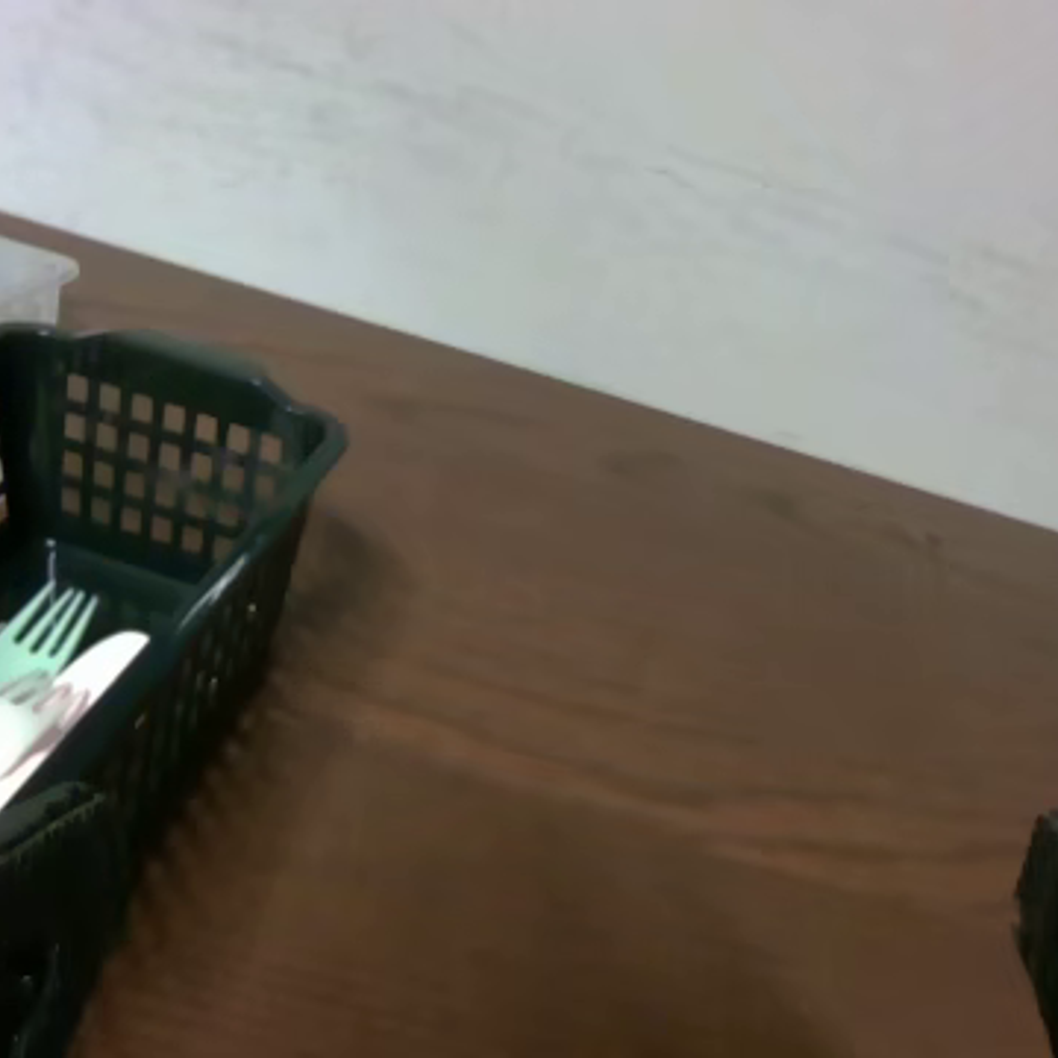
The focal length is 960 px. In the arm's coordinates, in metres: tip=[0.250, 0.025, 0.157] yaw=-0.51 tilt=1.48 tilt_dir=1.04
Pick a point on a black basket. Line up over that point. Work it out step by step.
Black basket: at (177, 442)
Where the gripper would land: below the image
Error right in the image ≈ -0.120 m
Error up in the image ≈ 0.240 m
Image right, in the arm's axes = (cos(yaw), sin(yaw)) = (cos(-0.51), sin(-0.51)) = (0.873, -0.488)
Image up, in the arm's axes = (-sin(yaw), cos(yaw)) = (0.488, 0.873)
Move = error right × image right + error up × image up = -0.120 × (0.873, -0.488) + 0.240 × (0.488, 0.873) = (0.012, 0.268) m
Target = tip + move = (0.250, 0.025) + (0.012, 0.268) = (0.262, 0.293) m
Distance to move = √(0.012² + 0.268²) = 0.268 m
Lined up before moving (within 0.02 m)? 0.268 ≥ 0.02, so no
